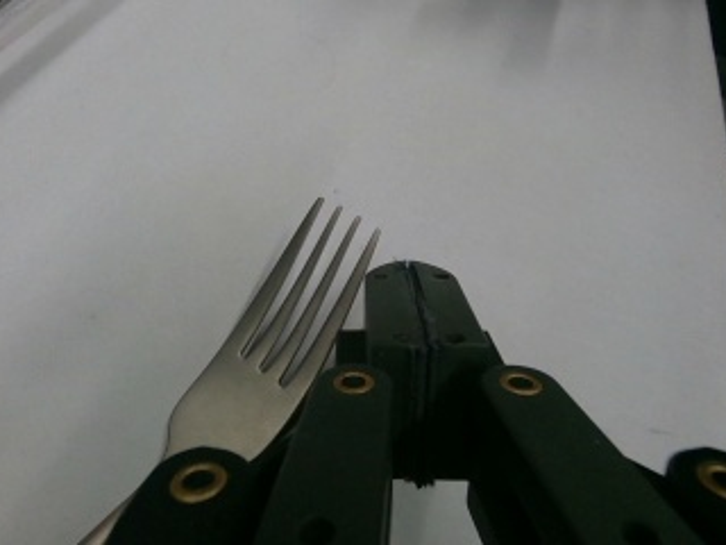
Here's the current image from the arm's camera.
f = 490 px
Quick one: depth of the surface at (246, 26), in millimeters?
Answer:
~180 millimeters
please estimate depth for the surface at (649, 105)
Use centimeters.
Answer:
~19.1 centimeters
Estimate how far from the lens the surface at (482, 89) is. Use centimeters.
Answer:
~18.1 centimeters
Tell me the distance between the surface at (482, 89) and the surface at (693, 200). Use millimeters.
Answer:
~82 millimeters
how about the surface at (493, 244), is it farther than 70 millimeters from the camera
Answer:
yes
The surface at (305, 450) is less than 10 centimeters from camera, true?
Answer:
yes
